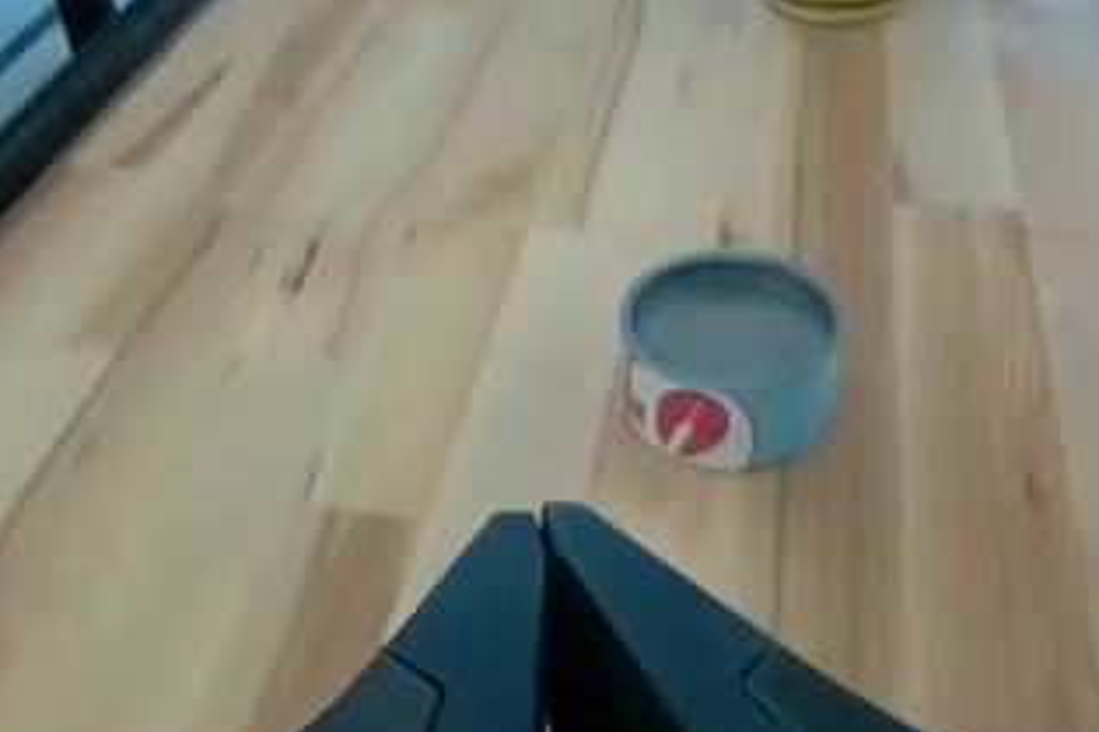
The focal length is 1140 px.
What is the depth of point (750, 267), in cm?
35.3
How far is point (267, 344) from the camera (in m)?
0.40
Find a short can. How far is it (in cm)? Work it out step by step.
Location: (733, 366)
Endpoints: (624, 360), (838, 360)
Span in the image = 838 - 624 = 214 px
Actual span ≈ 6.0 cm
Depth = focal length × actual span / span in the image = 1140 × 6.0 / 214 = 32.0 cm
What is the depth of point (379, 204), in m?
0.46
